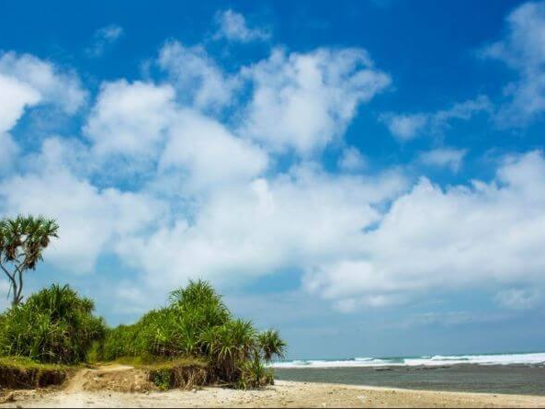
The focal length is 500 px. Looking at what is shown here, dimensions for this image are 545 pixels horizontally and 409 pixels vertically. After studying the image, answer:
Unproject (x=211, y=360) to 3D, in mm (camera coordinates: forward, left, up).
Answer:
(19309, 2339, -6019)

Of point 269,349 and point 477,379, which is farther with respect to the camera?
point 477,379

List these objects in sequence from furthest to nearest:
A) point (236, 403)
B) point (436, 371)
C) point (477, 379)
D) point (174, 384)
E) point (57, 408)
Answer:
point (436, 371), point (477, 379), point (174, 384), point (236, 403), point (57, 408)

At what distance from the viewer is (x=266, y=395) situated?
17529 millimetres

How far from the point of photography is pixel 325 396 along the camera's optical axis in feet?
56.1

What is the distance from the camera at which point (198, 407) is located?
13493 millimetres

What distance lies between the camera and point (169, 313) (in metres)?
22.8

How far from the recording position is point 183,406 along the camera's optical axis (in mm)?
13650

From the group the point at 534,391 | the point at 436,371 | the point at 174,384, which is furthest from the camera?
the point at 436,371

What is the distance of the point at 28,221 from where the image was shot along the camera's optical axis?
28550 mm

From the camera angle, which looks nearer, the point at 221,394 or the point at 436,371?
the point at 221,394

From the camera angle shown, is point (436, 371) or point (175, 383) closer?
point (175, 383)

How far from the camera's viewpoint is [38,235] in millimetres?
28729

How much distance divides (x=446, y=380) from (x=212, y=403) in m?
20.1

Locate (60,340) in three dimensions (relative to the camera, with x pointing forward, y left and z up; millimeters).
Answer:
(19527, 8309, -5325)

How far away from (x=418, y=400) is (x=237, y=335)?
7.27 metres

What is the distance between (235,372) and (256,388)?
1.03 meters

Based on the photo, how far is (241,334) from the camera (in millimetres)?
19982

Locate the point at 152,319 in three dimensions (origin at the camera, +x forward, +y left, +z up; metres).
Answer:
(24.44, 5.88, -5.61)

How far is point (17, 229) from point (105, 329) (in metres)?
7.67

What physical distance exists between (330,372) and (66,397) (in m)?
35.8

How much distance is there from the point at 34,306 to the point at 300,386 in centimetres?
1184

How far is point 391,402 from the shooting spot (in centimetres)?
1532
